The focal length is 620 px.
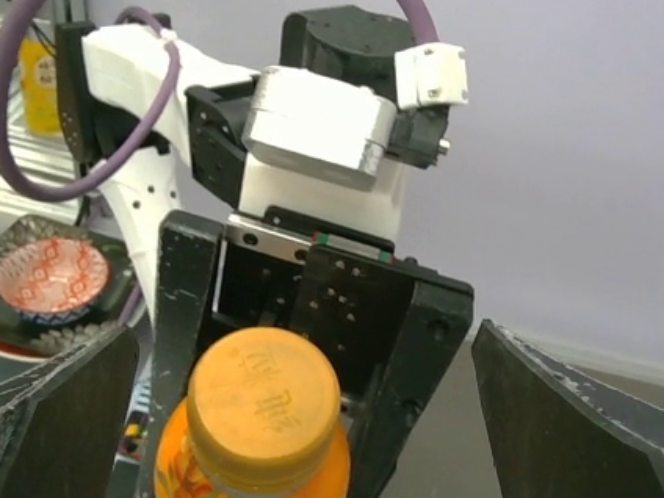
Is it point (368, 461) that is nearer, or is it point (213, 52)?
point (368, 461)

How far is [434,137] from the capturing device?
0.187 m

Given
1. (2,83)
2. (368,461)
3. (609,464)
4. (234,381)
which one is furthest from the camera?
(368,461)

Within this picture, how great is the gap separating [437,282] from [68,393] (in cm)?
13.6

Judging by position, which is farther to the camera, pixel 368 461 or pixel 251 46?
pixel 251 46

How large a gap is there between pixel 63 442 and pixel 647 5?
675 millimetres

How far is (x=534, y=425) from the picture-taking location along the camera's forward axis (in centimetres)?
11.0

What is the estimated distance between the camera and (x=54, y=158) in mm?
948

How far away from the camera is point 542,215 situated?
2.562ft

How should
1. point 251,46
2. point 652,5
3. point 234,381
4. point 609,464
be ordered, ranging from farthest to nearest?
1. point 251,46
2. point 652,5
3. point 234,381
4. point 609,464

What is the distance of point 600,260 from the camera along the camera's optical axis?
0.812 meters

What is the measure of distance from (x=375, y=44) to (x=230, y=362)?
0.155 metres

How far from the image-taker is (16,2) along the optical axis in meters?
0.168

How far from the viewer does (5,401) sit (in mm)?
94

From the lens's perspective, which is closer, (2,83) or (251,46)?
(2,83)

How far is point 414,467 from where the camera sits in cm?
68.2

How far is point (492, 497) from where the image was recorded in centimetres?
67.1

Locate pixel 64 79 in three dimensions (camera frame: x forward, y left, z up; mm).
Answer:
(489, 215, 137)

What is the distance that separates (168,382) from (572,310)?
77.1 cm

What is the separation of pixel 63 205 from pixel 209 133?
2.010 feet

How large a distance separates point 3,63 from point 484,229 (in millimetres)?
696

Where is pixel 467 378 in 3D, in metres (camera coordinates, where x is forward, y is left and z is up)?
(0.790, -0.174, -0.166)

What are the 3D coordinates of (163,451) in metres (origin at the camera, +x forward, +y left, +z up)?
(0.185, 0.051, -0.062)
